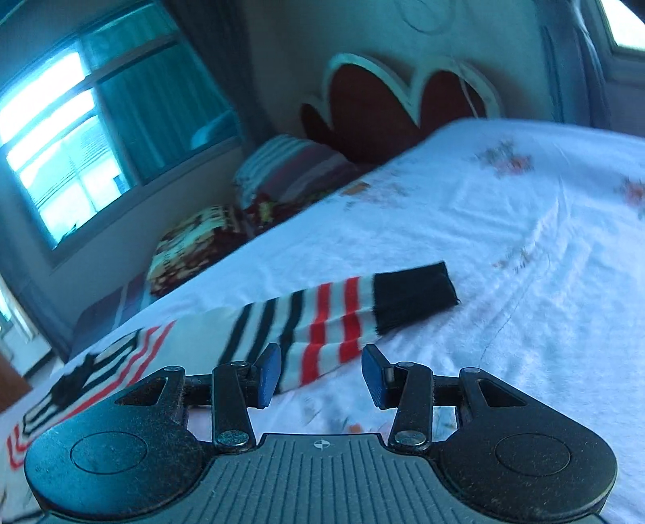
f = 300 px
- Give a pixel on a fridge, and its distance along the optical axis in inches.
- I don't see any fridge in this image.
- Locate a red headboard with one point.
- column 403, row 100
